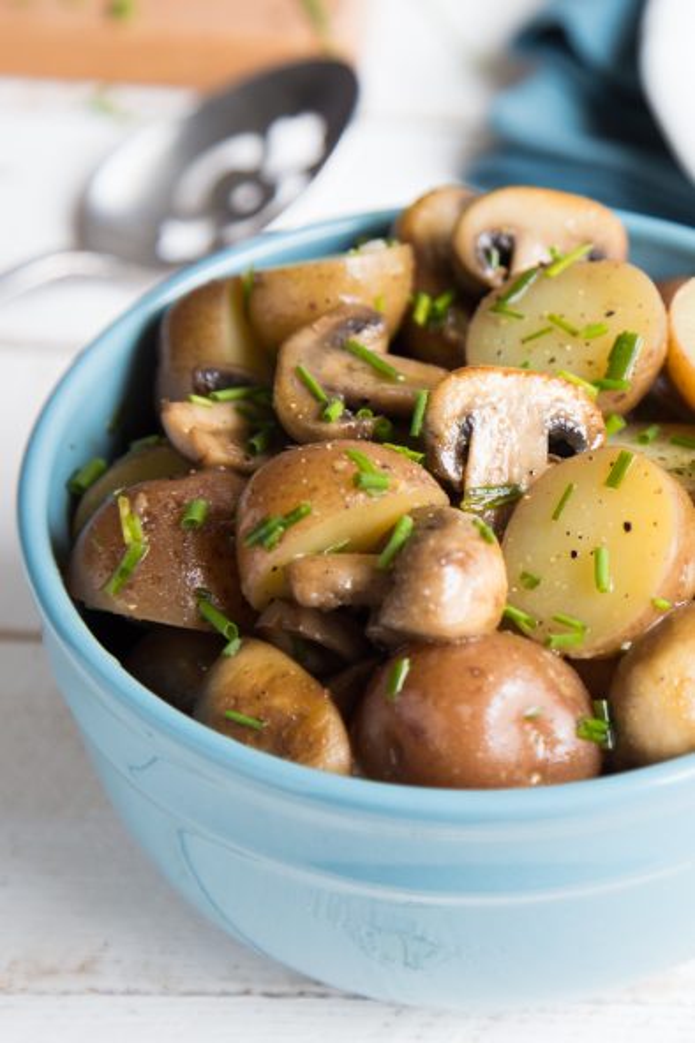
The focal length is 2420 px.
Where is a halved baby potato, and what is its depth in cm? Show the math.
Pixel: (321, 507)
Endpoints: (237, 551), (418, 465)
Size in pixels = √((418 - 237)² + (551 - 465)²) = 200 px
Actual size ≈ 3.9 cm
Distance from the camera = focal length · actual size / size in pixels = 2420 · 3.9 / 200 = 47.2 cm
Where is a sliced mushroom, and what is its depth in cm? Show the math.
Pixel: (505, 426)
Endpoints: (425, 436), (600, 412)
Size in pixels = √((600 - 425)² + (436 - 412)²) = 177 px
Actual size ≈ 3.6 cm
Distance from the camera = focal length · actual size / size in pixels = 2420 · 3.6 / 177 = 49.2 cm
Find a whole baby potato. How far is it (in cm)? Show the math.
Pixel: (477, 717)
Endpoints: (355, 720), (591, 715)
Size in pixels = √((591 - 355)² + (720 - 715)²) = 236 px
Actual size ≈ 4.4 cm
Distance from the camera = focal length · actual size / size in pixels = 2420 · 4.4 / 236 = 45.1 cm
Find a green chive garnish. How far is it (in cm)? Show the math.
Pixel: (276, 526)
Endpoints: (246, 544), (311, 507)
Size in pixels = √((311 - 246)² + (544 - 507)²) = 75 px
Actual size ≈ 1.5 cm
Distance from the camera = focal length · actual size / size in pixels = 2420 · 1.5 / 75 = 48.4 cm
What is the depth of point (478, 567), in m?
0.45
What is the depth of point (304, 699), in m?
0.46
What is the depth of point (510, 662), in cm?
45.4
